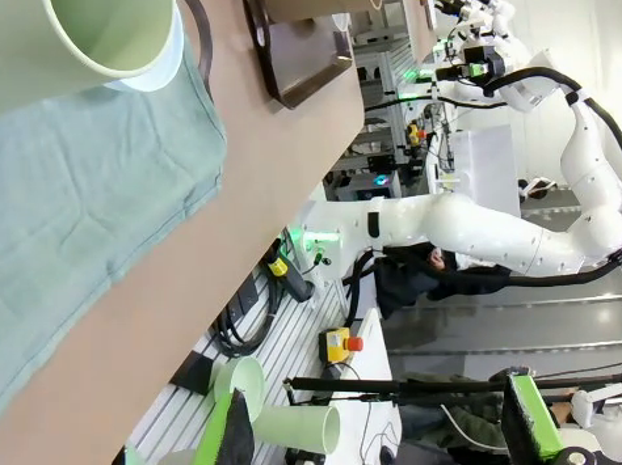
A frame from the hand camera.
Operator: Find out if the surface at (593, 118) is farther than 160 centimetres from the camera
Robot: No.
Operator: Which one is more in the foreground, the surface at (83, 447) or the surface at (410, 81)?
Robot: The surface at (83, 447).
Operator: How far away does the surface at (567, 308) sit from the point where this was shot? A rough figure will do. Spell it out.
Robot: Four hundred twenty-five centimetres.
